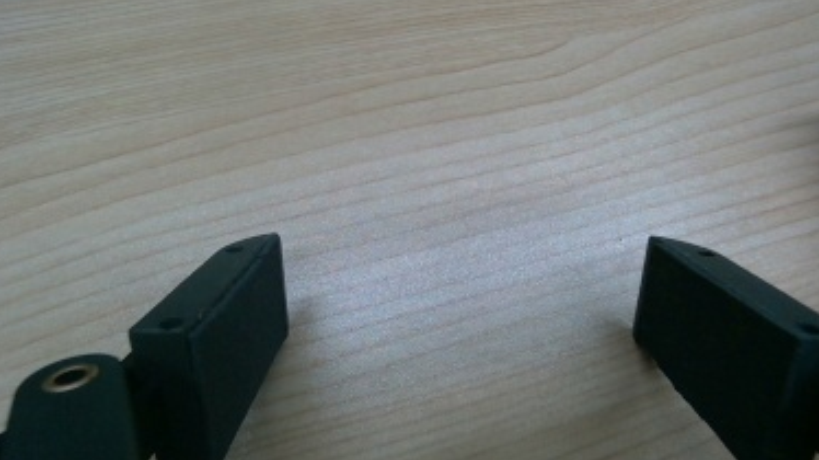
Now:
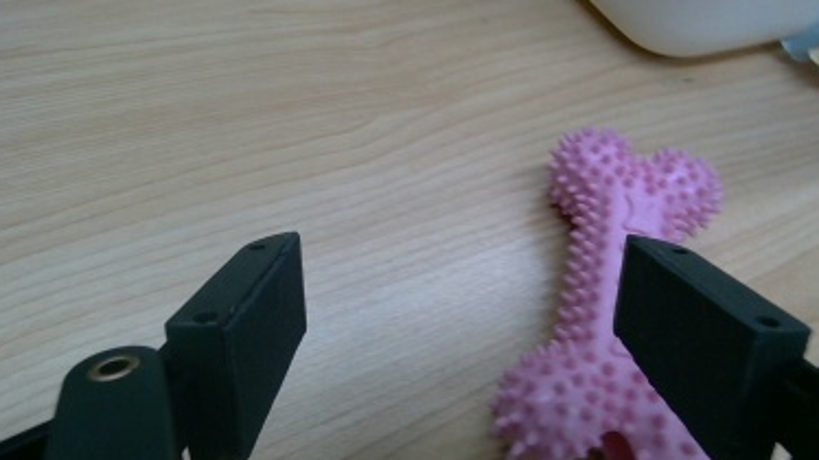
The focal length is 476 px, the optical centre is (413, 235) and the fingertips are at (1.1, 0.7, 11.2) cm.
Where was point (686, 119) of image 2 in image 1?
out of view
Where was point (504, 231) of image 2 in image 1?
[782, 206]
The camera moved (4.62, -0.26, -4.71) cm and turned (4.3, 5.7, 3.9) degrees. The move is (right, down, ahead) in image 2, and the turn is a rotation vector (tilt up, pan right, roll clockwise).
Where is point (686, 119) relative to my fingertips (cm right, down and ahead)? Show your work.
In image 1: out of view, so can't triangulate
Depth ≈ 21.3 cm
Right of the camera = (x − centre x) × depth ÷ focal length = (686 − 413) × 21.3 ÷ 476 = 12.2 cm
Down from the camera = (y − centre y) × depth ÷ focal length = (119 − 235) × 21.3 ÷ 476 = -5.2 cm
Offset = (right, down, depth) − fingertips = (12.2, -5.2, 21.3) − (1.1, 0.7, 11.2) = (11.1, -5.9, 10.1) cm
Between the fingers? no
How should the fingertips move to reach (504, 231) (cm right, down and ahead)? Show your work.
In image 1: (782, 206)
Lens distortion: small
Corrected for the turn = (782, 206) rotated by (-4.3, -5.7, -3.9) degrees = (709, 221)
Shift in x = 709 − 504 = 205 px
Pixels from centre = 709 − 413 = 296 px
Depth = (focal length × move right − pixels from centre × move ahead) ÷ shift = (476 × 4.62 − 296 × (-4.71)) ÷ 205 = (2199.12 − (-1394.16)) ÷ 205 = 3593.28 ÷ 205 = 17.5 cm
Right of the camera = (x − centre x) × depth ÷ focal length = (504 − 413) × 17.5 ÷ 476 = 3.3 cm
Down from the camera = (y − centre y) × depth ÷ focal length = (231 − 235) × 17.5 ÷ 476 = -0.1 cm
Offset = (right, down, depth) − fingertips = (3.3, -0.1, 17.5) − (1.1, 0.7, 11.2) = (2.2, -0.8, 6.3) cm
Between the fingers? no
